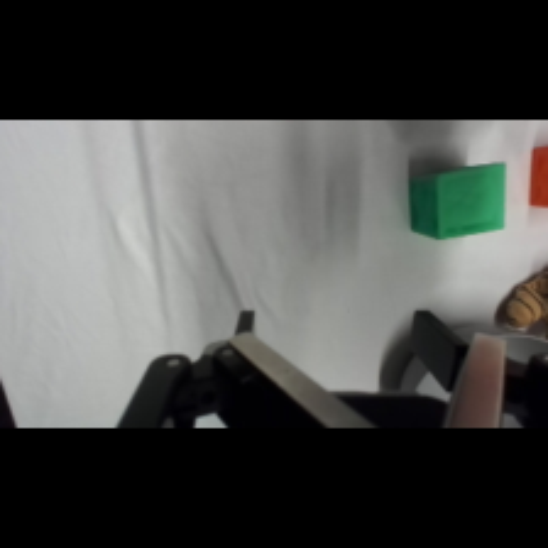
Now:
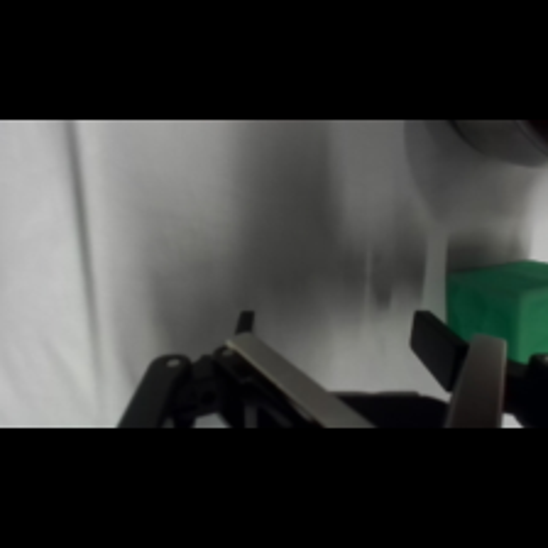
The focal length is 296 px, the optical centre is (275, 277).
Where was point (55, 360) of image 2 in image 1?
[170, 237]
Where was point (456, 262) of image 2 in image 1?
[413, 170]
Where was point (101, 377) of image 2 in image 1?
[196, 247]
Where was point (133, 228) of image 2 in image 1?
[212, 154]
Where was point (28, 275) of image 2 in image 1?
[155, 185]
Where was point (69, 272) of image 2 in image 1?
[177, 183]
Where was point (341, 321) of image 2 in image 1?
[338, 210]
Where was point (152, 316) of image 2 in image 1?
[224, 209]
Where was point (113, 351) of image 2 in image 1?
[202, 231]
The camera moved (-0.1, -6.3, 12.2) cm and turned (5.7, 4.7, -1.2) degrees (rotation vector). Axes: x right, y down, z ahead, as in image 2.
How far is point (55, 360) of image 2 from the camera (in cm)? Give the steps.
Match in image 1: (170, 237)
Lens distortion: small
Corrected for the turn = (170, 237) rotated by (-5.7, -4.7, 1.2) degrees = (143, 263)
Parallax in y = 263 - 360 = -97 px
Pixels from centre = 263 - 277 = -14 px
Depth = (focal length * move down - pixels from centre * move ahead) / parallax = (296 * (-6.3) - (-14) * 12.2) / (-97) = (-1864.8 - (-170.8)) / (-97) = -1694 / (-97) = 17.5 cm
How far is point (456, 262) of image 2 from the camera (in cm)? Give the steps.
Match in image 1: (413, 170)
Lens distortion: small
Corrected for the turn = (413, 170) rotated by (-5.7, -4.7, 1.2) degrees = (383, 208)
Parallax in x = 383 - 456 = -73 px
Pixels from centre = 383 - 275 = 108 px
Depth = (focal length * move right - pixels from centre * move ahead) / parallax = (296 * (-0.1) - 108 * 12.2) / (-73) = (-29.6 - 1317.6) / (-73) = -1347.2 / (-73) = 18.5 cm
